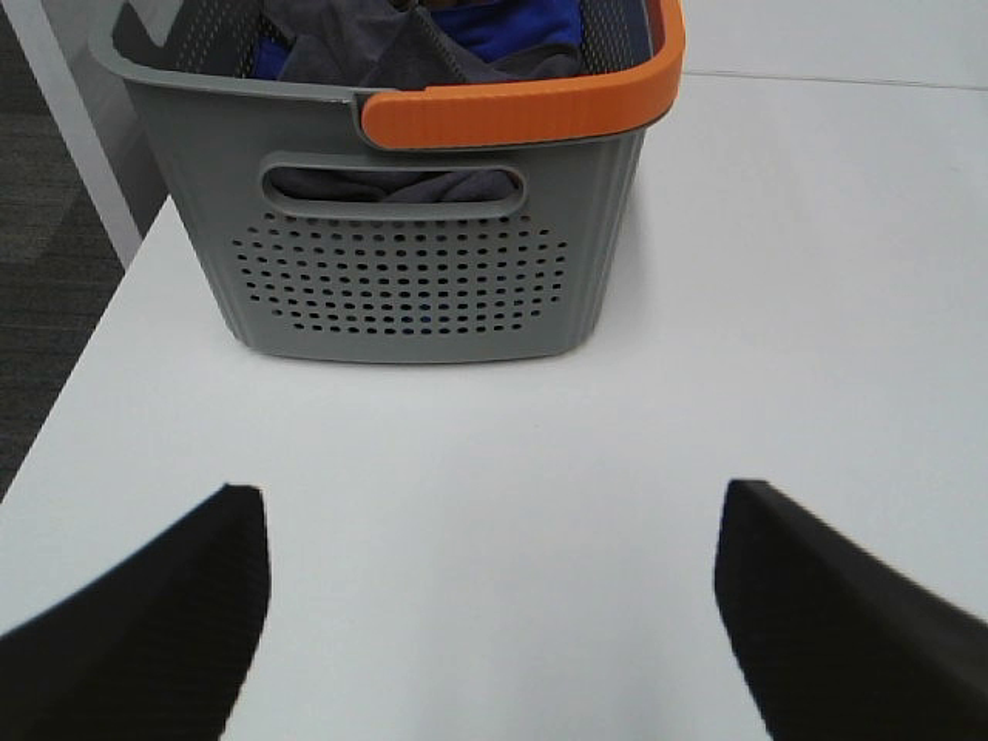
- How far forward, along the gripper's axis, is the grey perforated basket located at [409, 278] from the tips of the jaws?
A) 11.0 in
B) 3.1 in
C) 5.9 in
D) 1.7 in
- A)
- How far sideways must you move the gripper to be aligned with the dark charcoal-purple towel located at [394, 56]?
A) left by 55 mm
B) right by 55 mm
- A)
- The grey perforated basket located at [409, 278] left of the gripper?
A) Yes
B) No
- A)
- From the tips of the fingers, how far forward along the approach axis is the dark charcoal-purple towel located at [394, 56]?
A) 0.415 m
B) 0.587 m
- A)
